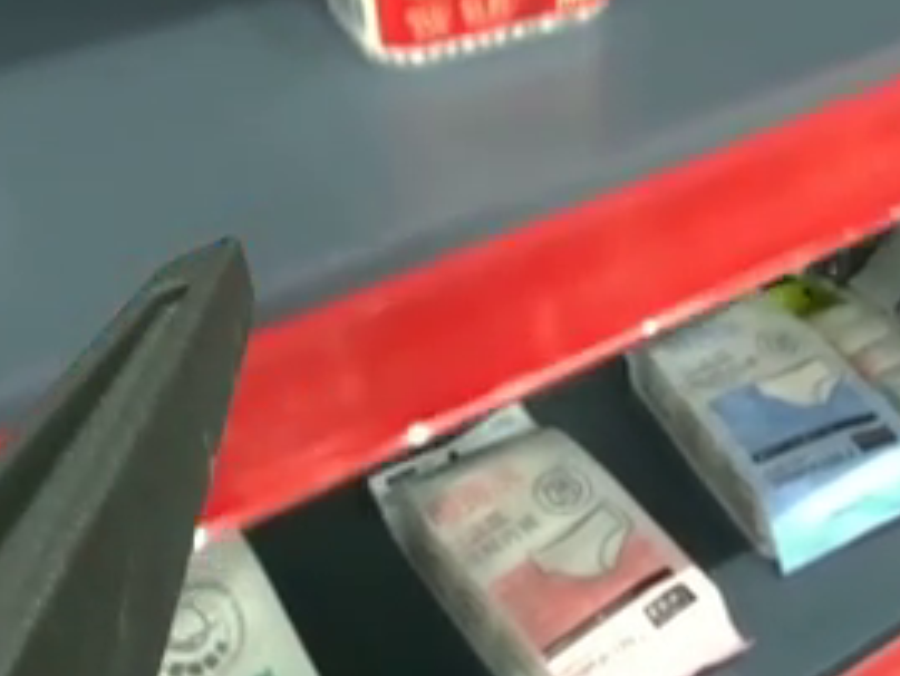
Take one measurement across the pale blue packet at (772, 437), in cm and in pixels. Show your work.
Actual size ≈ 12.7 cm
Edges: (710, 488), (853, 373)
Size in the image = √((853 - 710)² + (488 - 373)²) = 184 px
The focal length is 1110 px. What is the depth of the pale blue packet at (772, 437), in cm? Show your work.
Depth = focal length × actual size / size in the image = 1110 × 12.7 / 184 = 76.6 cm
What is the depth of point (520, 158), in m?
0.296
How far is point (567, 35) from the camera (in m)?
0.345
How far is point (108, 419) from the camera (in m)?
0.106
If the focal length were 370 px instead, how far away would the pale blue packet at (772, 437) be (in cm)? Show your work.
Depth = focal length × actual size / size in the image = 370 × 12.7 / 184 = 25.5 cm
